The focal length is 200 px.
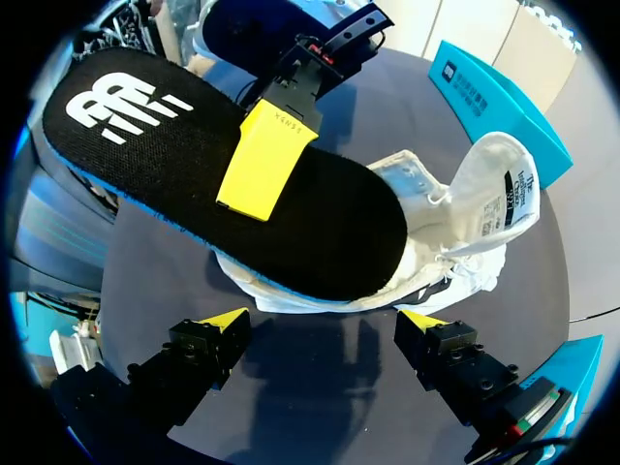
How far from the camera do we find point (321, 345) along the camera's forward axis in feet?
0.580

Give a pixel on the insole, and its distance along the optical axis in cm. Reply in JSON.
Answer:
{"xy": [329, 227], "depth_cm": 9.4}

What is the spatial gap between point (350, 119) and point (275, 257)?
290 millimetres

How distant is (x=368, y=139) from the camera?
0.878 ft

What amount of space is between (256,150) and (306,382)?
198 mm

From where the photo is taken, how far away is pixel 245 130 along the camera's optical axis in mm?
61

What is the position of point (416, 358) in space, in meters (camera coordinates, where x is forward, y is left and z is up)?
(0.086, -0.049, -0.064)

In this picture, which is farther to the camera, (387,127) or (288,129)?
(387,127)

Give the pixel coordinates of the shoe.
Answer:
[456, 233]

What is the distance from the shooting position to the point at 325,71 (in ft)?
0.262

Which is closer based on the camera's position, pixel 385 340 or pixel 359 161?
pixel 385 340

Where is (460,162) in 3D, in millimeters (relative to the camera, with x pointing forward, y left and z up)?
(271, -231, 128)

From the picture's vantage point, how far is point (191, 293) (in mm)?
184

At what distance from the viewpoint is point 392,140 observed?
0.271 metres

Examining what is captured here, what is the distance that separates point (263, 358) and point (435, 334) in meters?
0.163

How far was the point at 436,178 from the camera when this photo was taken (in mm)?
253

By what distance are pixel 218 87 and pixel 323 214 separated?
46.7 centimetres

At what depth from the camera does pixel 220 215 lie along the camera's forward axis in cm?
6.4

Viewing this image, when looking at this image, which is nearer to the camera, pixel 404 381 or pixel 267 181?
pixel 267 181
